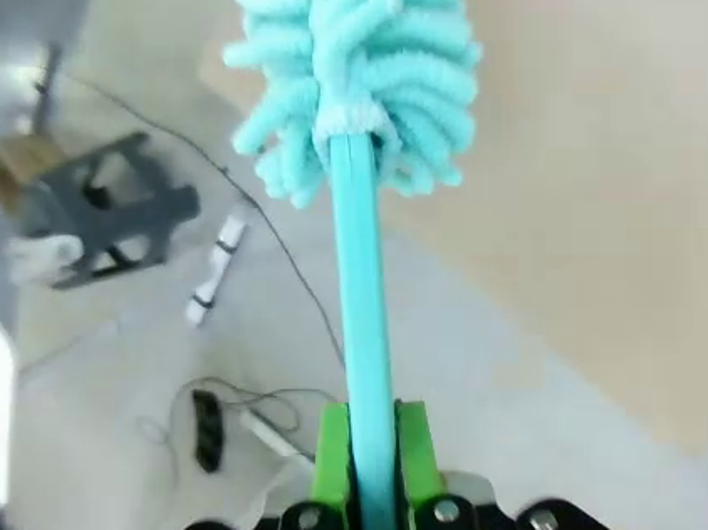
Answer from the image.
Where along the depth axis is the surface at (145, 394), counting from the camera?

The surface at (145, 394) sits 2168 mm from the camera.

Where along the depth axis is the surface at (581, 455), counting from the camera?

The surface at (581, 455) sits 1475 mm from the camera.

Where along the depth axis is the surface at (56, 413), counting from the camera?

The surface at (56, 413) sits 2547 mm from the camera.

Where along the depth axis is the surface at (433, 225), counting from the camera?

The surface at (433, 225) sits 514 mm from the camera.

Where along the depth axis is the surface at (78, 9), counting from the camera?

The surface at (78, 9) sits 1715 mm from the camera.

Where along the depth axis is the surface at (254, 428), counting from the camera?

The surface at (254, 428) sits 1934 mm from the camera.

